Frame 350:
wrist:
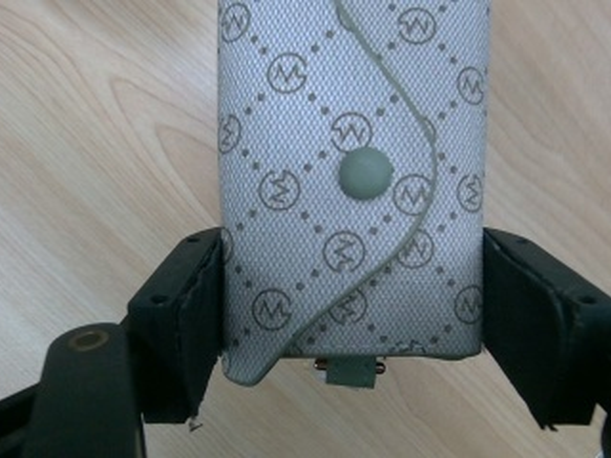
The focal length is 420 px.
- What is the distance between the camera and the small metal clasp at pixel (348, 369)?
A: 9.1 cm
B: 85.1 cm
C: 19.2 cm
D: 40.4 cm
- A: 9.1 cm
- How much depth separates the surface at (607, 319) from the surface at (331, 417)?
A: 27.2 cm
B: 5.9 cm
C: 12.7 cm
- C: 12.7 cm
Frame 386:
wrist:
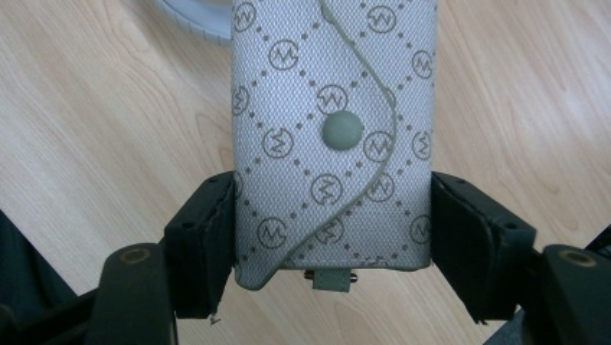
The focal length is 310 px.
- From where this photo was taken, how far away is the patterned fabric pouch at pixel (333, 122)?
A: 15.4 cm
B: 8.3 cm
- B: 8.3 cm
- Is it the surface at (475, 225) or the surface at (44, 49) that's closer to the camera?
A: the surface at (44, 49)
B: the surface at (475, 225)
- B: the surface at (475, 225)
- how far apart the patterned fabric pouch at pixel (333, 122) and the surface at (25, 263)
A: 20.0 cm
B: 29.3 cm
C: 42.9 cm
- B: 29.3 cm
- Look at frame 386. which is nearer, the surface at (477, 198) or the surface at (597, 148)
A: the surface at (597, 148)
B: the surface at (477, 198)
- B: the surface at (477, 198)
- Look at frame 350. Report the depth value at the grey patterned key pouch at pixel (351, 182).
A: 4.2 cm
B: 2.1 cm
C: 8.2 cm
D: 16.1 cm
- C: 8.2 cm
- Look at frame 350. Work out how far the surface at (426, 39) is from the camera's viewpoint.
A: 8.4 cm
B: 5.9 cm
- A: 8.4 cm
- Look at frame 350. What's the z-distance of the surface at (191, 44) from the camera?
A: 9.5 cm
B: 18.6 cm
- B: 18.6 cm
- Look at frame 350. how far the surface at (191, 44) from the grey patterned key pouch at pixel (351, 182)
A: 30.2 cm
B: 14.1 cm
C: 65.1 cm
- B: 14.1 cm
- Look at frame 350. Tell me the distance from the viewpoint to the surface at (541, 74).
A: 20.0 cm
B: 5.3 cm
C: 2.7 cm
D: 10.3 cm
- A: 20.0 cm
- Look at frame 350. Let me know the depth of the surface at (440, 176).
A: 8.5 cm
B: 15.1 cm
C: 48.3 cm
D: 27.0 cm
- A: 8.5 cm
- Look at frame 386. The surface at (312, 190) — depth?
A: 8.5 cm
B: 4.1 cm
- A: 8.5 cm
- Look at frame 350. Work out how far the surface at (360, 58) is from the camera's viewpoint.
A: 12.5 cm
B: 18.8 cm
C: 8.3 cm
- C: 8.3 cm
